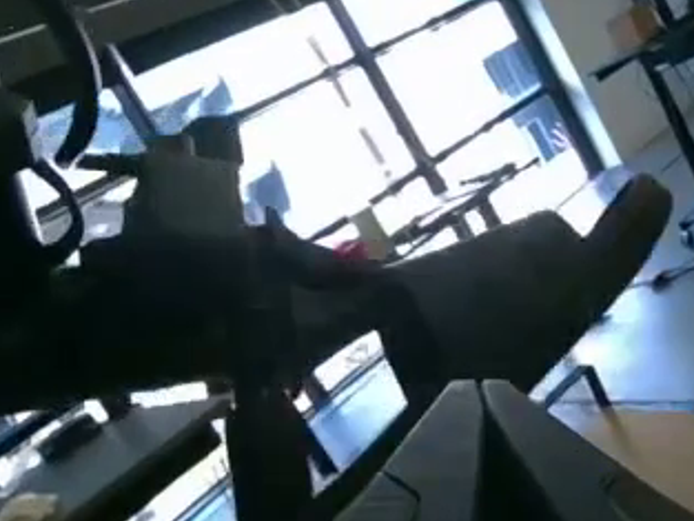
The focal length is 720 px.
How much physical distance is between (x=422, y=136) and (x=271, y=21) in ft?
3.90

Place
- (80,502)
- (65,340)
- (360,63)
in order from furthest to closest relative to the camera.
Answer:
(360,63) > (80,502) > (65,340)

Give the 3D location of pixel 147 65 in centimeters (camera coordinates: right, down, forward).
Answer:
(-108.9, -107.6, 414.3)

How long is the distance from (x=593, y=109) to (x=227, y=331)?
505.4cm

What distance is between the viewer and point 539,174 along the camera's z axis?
4996mm

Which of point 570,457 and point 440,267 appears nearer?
point 570,457

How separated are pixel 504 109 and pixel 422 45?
73.6 centimetres

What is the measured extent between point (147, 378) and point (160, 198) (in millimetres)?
81

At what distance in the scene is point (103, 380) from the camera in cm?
32.4

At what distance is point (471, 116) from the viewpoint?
5006 millimetres

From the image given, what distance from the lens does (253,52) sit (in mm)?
4464

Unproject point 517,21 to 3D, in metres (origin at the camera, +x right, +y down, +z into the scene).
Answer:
(1.257, -1.749, 5.231)

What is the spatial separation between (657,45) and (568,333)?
328.3cm

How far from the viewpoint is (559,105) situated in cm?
513.2

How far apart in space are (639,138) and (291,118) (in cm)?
236.7

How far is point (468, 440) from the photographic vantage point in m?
0.08

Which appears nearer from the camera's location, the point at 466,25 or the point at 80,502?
the point at 80,502

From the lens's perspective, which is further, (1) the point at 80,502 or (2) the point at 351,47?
(2) the point at 351,47

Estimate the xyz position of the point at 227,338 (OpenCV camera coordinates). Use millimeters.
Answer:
(-52, 35, 325)

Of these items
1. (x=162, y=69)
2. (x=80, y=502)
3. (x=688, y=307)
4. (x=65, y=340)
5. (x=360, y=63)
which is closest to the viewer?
(x=65, y=340)

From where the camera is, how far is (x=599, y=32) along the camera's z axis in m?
4.91

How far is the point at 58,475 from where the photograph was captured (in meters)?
1.23

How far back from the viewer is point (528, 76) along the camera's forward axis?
521.7 centimetres
